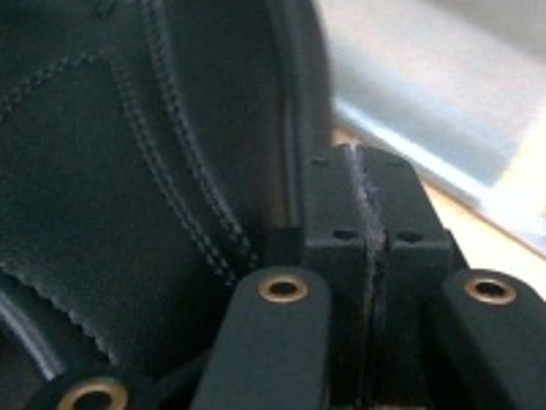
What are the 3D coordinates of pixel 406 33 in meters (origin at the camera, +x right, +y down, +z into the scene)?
(0.057, -0.074, 0.248)

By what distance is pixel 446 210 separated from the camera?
210 mm

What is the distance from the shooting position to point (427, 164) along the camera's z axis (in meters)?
0.211

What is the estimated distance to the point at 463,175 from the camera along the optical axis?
20.8 cm

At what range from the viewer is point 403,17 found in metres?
0.252

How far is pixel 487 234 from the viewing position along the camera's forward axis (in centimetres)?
20.6

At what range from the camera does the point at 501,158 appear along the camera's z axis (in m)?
0.220

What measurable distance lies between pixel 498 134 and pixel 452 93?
25 millimetres

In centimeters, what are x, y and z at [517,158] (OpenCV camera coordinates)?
(9.3, -1.8, 22.2)

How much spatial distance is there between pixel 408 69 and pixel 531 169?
62 millimetres

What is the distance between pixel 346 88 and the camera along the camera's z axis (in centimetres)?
23.1

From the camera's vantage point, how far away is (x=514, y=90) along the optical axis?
23.6cm

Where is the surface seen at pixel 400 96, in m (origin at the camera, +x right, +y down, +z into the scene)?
(0.051, -0.043, 0.231)

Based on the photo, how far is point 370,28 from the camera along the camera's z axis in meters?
0.248
